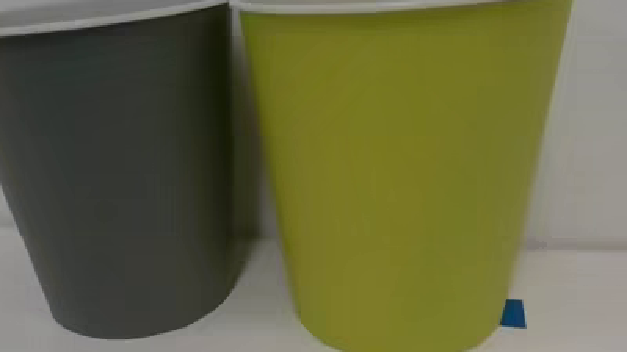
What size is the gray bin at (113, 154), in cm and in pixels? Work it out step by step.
Real size ≈ 28.4 cm
Edges: (81, 1), (130, 337)
Size in the image = √((130 − 81)² + (337 − 1)²) = 340 px
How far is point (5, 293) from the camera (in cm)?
54.8
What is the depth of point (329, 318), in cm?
42.3
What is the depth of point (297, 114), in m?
0.350
